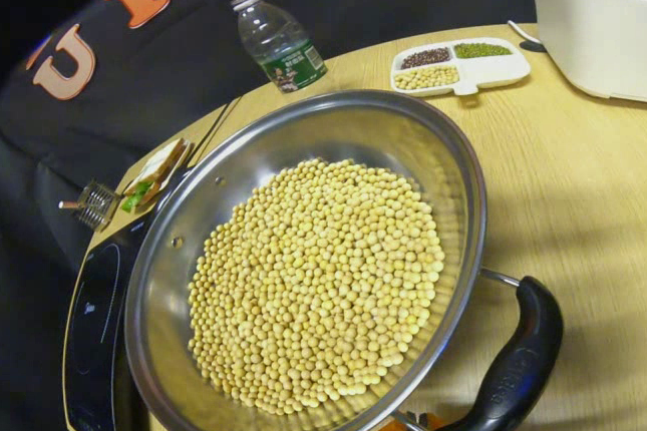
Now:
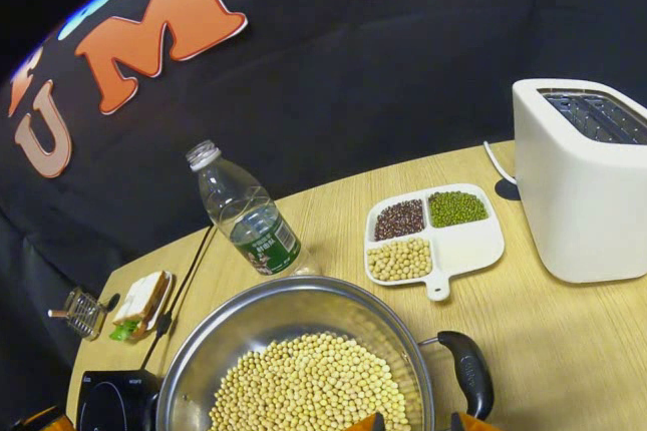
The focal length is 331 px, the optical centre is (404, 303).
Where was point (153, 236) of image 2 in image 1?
[173, 121]
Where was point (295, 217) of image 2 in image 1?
hidden
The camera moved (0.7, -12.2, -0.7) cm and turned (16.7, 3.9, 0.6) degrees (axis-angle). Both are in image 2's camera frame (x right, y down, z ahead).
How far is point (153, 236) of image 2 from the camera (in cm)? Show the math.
In image 1: (173, 121)
Lens distortion: too large to triangulate
Depth by eye ≈ 57.5 cm
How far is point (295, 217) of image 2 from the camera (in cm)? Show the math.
In image 1: hidden, so can't triangulate
Depth by eye ≈ 48.4 cm
